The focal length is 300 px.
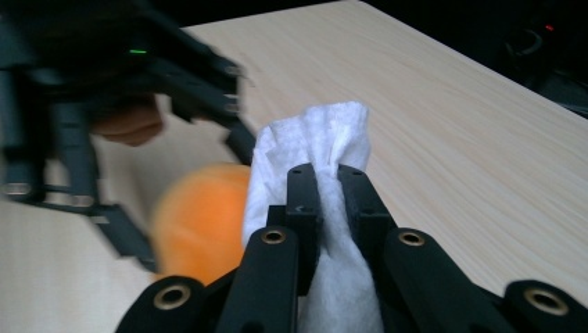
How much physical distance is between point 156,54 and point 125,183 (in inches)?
5.62

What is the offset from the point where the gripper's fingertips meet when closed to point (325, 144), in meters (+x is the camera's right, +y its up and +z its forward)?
(0.004, 0.016, 0.015)

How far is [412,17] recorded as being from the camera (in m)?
1.361

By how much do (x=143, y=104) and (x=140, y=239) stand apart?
98 mm

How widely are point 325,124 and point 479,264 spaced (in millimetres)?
184

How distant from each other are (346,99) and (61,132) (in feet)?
0.977

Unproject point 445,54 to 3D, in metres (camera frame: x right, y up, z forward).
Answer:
(0.240, 0.176, 0.473)

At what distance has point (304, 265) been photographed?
7.7 cm

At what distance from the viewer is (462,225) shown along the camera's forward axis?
0.254 meters

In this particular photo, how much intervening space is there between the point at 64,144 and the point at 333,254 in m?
0.127

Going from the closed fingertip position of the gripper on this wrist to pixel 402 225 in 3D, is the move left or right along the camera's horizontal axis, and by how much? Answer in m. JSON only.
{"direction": "right", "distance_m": 0.082}

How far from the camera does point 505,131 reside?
0.348 metres

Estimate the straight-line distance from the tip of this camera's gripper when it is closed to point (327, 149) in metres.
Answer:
0.020

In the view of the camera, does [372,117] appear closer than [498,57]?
Yes

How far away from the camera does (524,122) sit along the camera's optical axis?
1.186 ft

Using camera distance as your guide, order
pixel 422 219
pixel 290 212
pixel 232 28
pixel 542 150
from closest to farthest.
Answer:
pixel 290 212 → pixel 422 219 → pixel 542 150 → pixel 232 28

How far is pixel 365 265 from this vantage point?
75 millimetres

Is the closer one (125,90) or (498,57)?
(125,90)

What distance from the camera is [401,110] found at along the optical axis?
363 millimetres

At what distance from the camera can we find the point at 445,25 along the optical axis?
1.392 m

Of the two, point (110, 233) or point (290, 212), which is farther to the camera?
point (110, 233)

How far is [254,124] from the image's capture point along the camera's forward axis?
327mm

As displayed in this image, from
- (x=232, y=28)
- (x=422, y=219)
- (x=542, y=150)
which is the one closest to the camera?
(x=422, y=219)

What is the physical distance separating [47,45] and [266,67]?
299 millimetres

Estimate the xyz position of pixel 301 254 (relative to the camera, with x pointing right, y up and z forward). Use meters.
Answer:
(0.002, -0.022, 0.076)

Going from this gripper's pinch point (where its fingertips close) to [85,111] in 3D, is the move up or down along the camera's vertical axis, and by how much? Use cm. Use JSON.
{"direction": "up", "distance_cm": 3.2}

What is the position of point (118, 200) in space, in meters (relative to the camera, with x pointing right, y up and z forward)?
(-0.146, -0.029, 0.250)
